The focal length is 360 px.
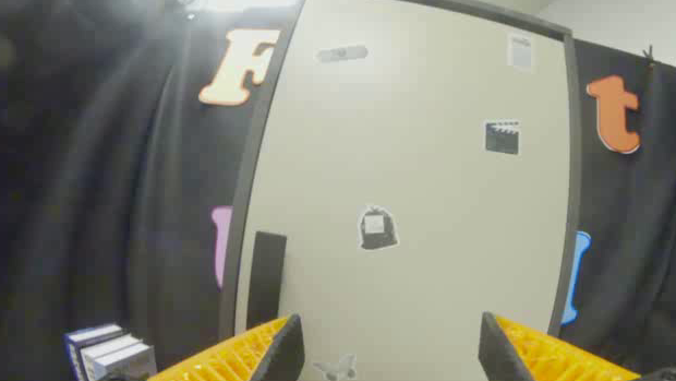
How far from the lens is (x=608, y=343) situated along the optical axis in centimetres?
75.8

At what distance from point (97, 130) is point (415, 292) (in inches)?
38.73

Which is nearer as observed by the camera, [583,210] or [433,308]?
[433,308]

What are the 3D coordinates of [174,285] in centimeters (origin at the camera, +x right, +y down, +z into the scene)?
(-45.4, 29.4, 87.6)

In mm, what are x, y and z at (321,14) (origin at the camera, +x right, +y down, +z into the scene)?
(-30, -246, 392)

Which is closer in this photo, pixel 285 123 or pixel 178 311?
pixel 285 123

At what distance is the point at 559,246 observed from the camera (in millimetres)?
363

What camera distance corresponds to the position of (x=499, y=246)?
36.0cm

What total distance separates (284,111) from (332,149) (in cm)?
7.1

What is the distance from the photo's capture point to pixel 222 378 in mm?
98

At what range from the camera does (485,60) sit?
0.380 meters

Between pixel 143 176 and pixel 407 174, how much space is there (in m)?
0.865

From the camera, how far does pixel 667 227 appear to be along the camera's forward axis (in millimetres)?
742

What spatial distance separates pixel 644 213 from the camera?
76.5 cm

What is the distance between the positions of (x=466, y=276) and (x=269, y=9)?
110.2 cm

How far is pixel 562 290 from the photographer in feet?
1.174

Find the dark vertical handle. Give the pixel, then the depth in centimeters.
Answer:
(266, 281), 34.7 centimeters
